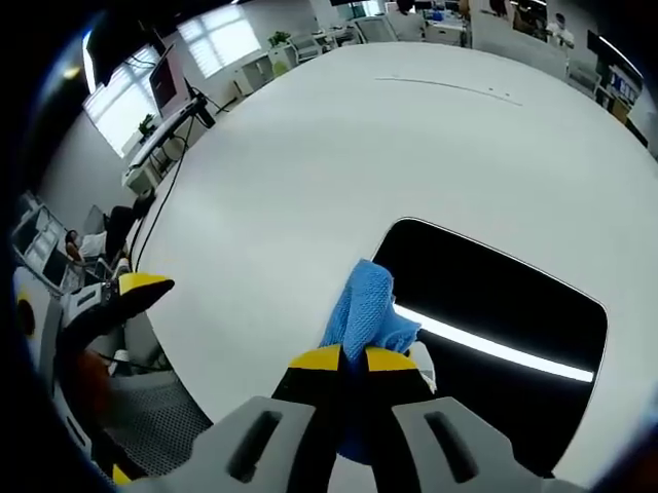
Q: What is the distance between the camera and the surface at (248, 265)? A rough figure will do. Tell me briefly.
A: I'd estimate 194 mm.
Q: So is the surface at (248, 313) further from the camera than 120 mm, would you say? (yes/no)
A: Yes.
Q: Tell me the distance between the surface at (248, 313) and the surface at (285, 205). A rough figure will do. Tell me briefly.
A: I'd say 114 mm.
